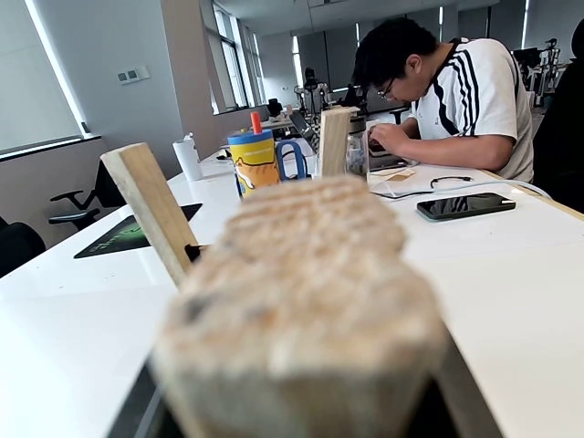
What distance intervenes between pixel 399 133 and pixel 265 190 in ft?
2.873

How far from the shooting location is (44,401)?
11.58 inches

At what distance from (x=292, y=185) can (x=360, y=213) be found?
2.3 cm

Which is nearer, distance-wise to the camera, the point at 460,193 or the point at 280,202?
the point at 280,202

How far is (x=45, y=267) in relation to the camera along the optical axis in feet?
2.040

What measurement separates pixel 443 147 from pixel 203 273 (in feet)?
2.755

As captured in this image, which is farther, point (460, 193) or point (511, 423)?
point (460, 193)

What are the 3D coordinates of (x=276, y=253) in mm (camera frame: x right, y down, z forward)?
(-5, 5, 64)

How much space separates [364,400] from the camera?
5.0cm

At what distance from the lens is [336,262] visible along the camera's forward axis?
0.062 metres

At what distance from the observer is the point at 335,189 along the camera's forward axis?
83 millimetres

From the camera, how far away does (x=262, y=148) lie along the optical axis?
48.3cm

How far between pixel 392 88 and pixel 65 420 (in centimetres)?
103.1

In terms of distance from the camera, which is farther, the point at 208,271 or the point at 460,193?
the point at 460,193

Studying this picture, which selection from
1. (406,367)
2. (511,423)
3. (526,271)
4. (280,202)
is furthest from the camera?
(526,271)

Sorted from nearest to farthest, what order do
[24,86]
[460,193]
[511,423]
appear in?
[511,423] → [460,193] → [24,86]

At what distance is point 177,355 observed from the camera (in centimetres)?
4.8

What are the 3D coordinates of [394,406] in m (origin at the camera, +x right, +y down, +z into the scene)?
(0.018, 0.033, 0.053)

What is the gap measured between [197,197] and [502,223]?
835 millimetres

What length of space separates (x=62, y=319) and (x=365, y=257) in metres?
0.542

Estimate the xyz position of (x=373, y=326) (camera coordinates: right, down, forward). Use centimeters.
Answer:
(1.4, 1.8, 5.3)

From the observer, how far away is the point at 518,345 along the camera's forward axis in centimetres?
26.3

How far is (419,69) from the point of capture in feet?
2.723
